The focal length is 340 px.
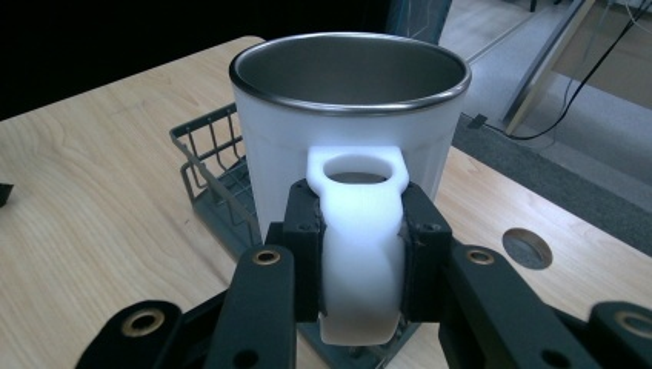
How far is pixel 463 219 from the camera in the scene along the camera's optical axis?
1.188ft

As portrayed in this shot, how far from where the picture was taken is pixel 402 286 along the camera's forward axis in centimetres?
7.8

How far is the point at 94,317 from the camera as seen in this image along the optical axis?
0.879ft

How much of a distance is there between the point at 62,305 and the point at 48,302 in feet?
0.041

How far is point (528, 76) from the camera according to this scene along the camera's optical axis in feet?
4.772

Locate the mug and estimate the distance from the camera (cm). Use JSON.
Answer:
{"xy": [349, 131], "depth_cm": 9.1}

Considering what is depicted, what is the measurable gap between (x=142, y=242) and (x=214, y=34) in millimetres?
806

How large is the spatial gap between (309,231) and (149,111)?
451 mm

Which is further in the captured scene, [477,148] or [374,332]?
[477,148]

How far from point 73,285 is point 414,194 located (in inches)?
12.63

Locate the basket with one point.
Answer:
[223, 191]

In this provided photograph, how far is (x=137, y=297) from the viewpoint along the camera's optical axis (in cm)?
28.1

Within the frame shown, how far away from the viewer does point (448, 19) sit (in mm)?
2310

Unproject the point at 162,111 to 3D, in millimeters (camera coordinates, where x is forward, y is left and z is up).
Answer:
(446, 219, 97)

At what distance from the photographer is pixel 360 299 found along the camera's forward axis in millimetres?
77

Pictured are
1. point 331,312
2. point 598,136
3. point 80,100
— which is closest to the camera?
point 331,312

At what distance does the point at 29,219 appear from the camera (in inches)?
12.74

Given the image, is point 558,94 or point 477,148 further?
point 558,94

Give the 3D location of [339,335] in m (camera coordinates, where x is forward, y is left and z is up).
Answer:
(0.084, -0.003, -0.038)
